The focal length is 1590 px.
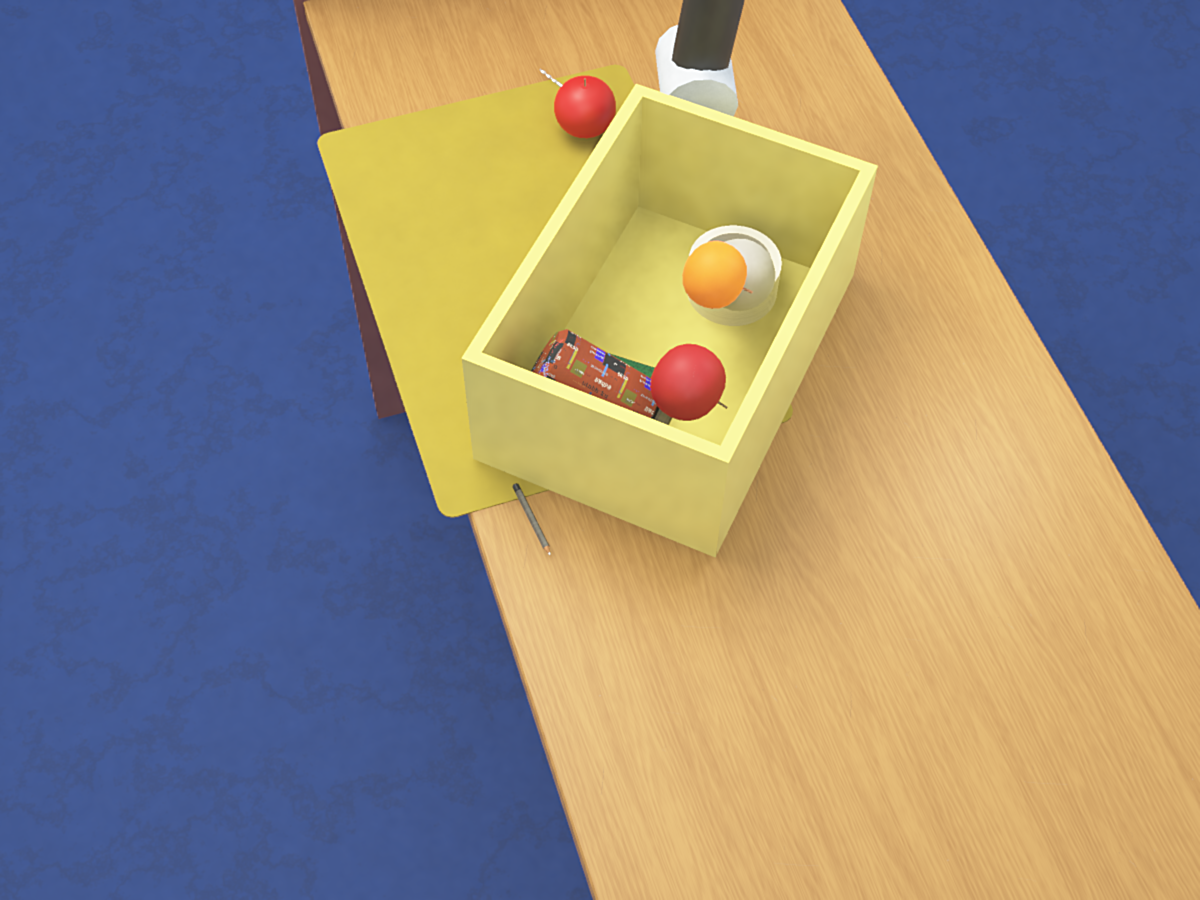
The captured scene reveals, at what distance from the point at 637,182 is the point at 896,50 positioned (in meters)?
1.646

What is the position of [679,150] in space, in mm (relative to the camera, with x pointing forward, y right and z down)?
(1644, 82, -310)

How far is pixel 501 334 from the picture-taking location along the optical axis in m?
1.466

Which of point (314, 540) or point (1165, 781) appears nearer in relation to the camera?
point (1165, 781)

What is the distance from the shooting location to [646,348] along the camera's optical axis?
1.641m

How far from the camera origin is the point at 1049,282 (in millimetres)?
2855

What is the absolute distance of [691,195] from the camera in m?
1.691

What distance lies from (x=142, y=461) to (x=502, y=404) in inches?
53.45

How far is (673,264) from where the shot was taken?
170.1cm

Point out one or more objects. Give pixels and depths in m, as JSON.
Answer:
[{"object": "pencil", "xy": [531, 517], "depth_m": 1.528}]

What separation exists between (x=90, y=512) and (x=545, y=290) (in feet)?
4.353

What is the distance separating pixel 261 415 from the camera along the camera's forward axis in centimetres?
269.0

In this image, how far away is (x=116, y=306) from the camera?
2.813 meters

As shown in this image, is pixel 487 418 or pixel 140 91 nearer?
pixel 487 418

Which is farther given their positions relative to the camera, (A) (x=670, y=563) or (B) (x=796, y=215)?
(B) (x=796, y=215)

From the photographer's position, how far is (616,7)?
1922 mm

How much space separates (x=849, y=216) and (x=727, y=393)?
0.219 m

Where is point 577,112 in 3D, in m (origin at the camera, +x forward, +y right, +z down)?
(1.754, -0.025, -0.373)
